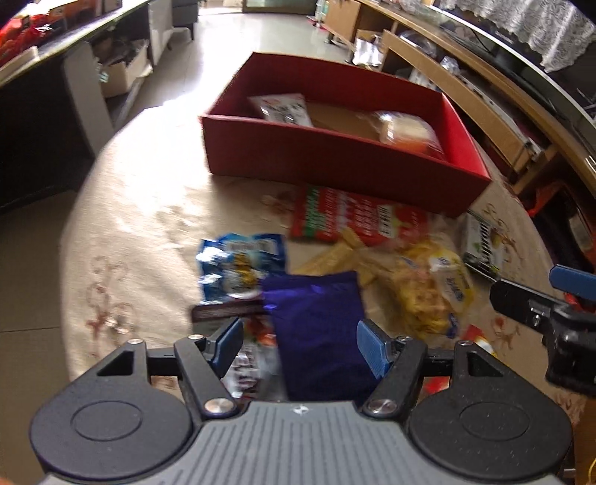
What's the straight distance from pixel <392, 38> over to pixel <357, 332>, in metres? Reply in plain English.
A string stretched from pixel <392, 38> to pixel <357, 332> would measure 0.975 m.

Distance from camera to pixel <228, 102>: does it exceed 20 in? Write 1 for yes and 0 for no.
0

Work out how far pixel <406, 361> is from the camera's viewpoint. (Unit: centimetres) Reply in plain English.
The distance from the camera to pixel <406, 361> is 8.2 cm.

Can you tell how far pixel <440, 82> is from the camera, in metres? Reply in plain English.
Pixel <440, 82> has a depth from the camera of 0.551 m.

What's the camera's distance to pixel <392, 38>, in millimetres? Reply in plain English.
The camera sees pixel <392, 38> at a depth of 669 mm.

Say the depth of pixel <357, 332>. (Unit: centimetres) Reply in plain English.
The distance between the lens and pixel <357, 332> is 13.6 cm.

